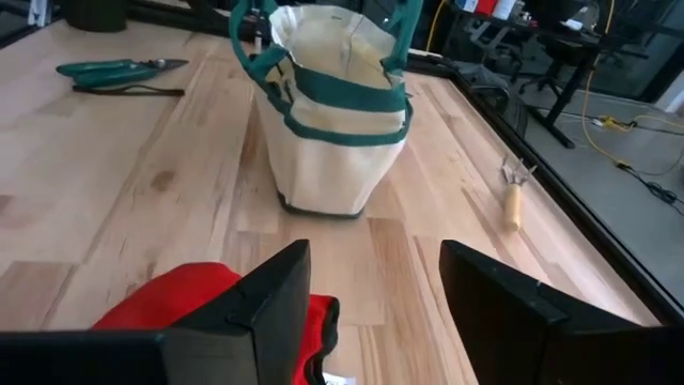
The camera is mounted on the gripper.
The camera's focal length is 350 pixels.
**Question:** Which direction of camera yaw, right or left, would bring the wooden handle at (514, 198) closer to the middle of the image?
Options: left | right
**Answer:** right

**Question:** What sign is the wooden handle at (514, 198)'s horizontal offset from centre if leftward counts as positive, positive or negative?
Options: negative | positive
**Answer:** negative

